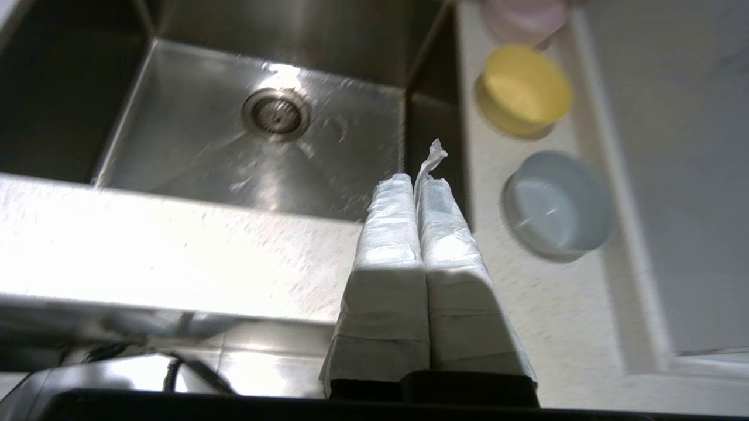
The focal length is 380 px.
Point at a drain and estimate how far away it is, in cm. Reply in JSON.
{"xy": [275, 113], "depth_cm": 66.6}
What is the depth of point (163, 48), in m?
0.659
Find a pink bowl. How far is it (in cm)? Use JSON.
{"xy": [522, 17], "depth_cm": 52.4}
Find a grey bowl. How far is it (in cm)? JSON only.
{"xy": [556, 204], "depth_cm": 42.8}
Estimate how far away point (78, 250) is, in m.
0.300
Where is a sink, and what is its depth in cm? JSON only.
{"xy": [246, 158], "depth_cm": 62.0}
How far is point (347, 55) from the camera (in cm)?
68.3
